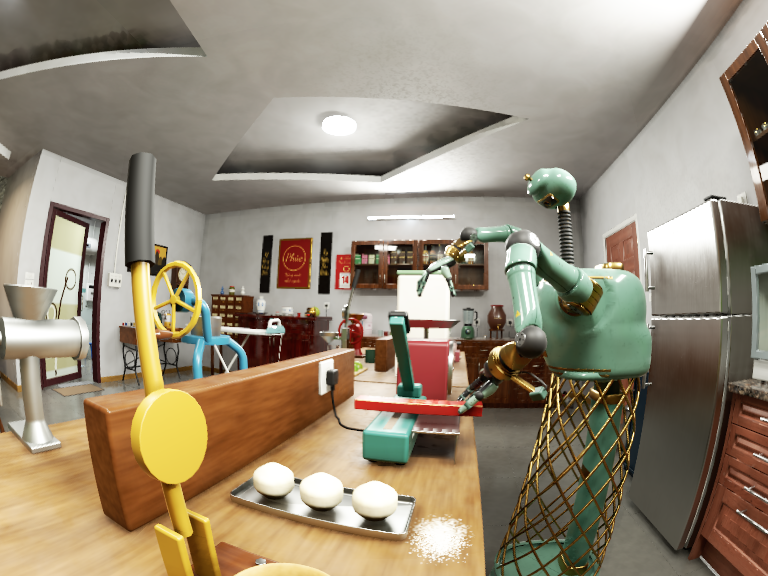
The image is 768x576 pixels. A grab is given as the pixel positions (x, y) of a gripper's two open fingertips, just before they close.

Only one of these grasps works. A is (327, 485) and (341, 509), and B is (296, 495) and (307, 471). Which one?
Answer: A

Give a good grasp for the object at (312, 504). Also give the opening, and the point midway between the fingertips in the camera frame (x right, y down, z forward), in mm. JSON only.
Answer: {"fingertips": [[292, 498], [350, 496]], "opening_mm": 79, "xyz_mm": [-83, 281, 398]}

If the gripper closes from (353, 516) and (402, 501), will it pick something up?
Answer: Yes

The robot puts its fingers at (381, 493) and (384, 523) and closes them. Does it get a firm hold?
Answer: Yes

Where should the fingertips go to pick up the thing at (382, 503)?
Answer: [[340, 505], [407, 504]]

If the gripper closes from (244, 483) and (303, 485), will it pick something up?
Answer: Yes

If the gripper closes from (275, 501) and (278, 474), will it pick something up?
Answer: Yes

